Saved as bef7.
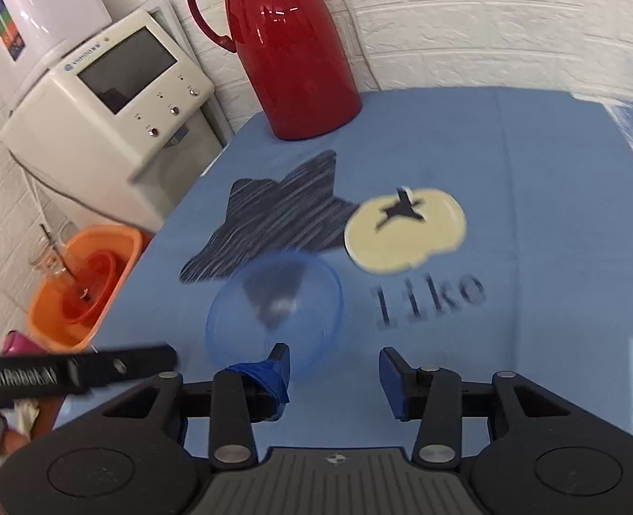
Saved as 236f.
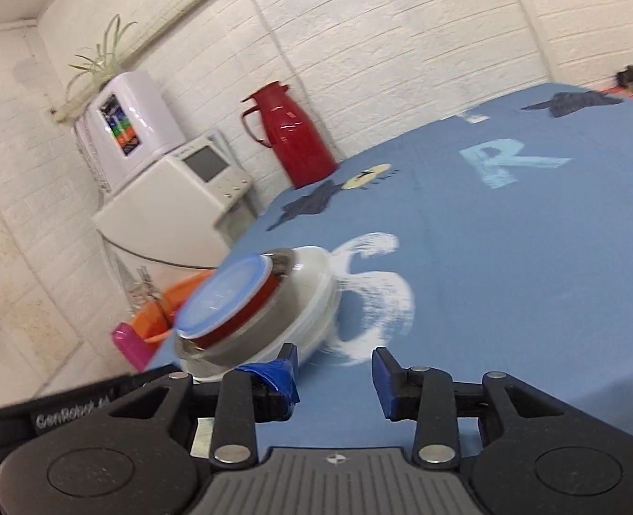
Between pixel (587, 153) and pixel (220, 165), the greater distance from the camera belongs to pixel (220, 165).
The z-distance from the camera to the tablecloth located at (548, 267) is twenty-three centimetres.
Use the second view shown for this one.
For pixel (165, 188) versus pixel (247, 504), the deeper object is pixel (165, 188).
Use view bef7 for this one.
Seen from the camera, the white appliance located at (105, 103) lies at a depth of forty centimetres.
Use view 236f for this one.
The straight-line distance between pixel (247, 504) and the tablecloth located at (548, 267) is twenty-seven centimetres.
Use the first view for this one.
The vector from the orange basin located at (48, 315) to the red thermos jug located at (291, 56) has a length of seventy centimetres.
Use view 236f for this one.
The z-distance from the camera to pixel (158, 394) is eight centimetres.
